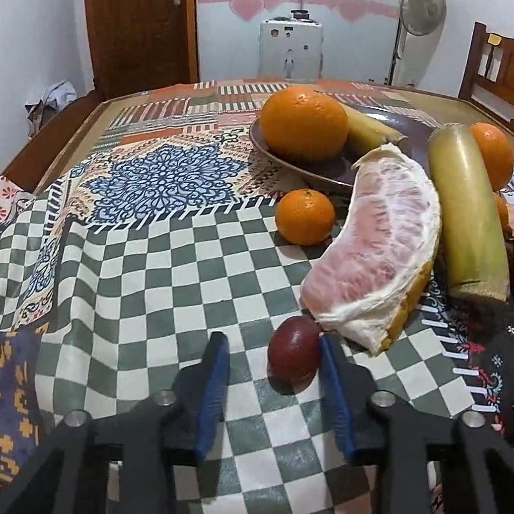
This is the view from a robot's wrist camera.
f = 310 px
Q: Is the patterned cloth at (x=155, y=247) at a larger or smaller distance from the camera than the small dark red fruit at (x=293, y=352)? Say farther or closer.
A: Farther
Q: Is the patterned cloth at (x=155, y=247) on the right-hand or left-hand side of the small dark red fruit at (x=293, y=352) in this picture?
A: Left
Q: is the small orange at (x=304, y=213) too wide for a gripper opening of 0.02 m? Write 1 for yes and 0 for no.
A: 1
Q: Looking at the picture, would you say the patterned cloth at (x=155, y=247) is left or right of the small orange at (x=304, y=213)?
A: Left
Q: If the small dark red fruit at (x=293, y=352) were slid to the small orange at (x=304, y=213), which way would it move in the image, down or up?
A: Up
